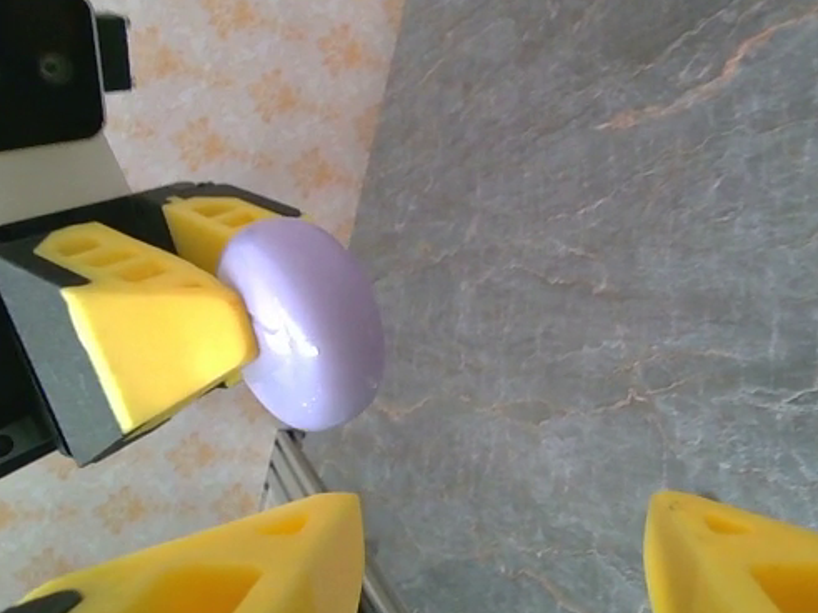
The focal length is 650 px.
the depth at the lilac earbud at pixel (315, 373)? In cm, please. 13.4 centimeters
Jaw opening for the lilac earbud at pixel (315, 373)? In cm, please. 2.6 centimeters
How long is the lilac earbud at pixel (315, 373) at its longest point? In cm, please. 4.7 centimeters
